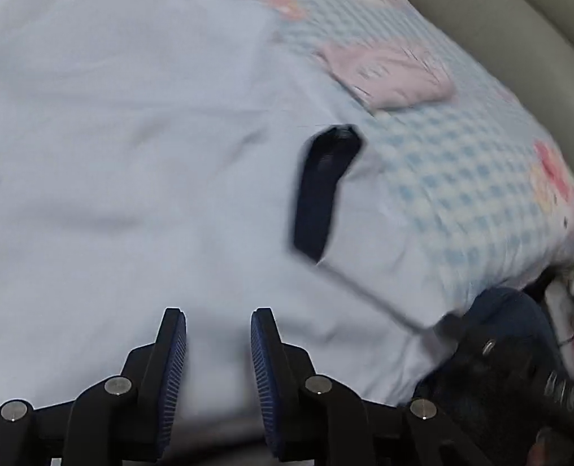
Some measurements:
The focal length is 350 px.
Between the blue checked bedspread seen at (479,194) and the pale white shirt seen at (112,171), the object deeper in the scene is the blue checked bedspread.
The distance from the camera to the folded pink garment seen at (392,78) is sixteen inches.
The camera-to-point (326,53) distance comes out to sixteen inches.
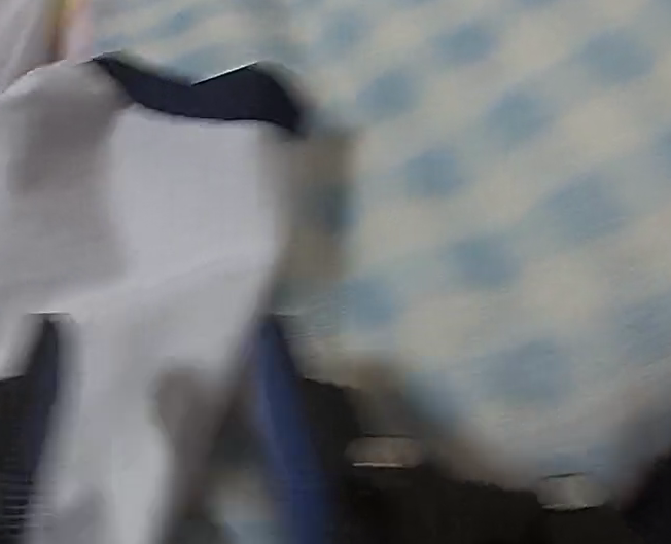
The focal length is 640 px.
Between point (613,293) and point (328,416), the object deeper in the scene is point (613,293).
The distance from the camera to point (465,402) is five inches.
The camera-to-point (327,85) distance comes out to seven inches.
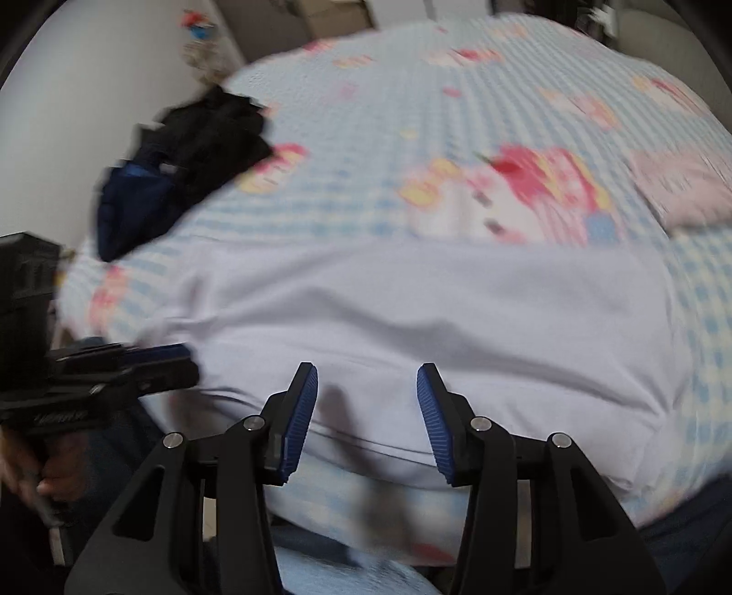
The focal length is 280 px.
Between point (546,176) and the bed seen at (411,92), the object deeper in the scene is the bed seen at (411,92).
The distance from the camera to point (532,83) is thirteen inches.
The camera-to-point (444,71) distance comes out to sixteen inches.
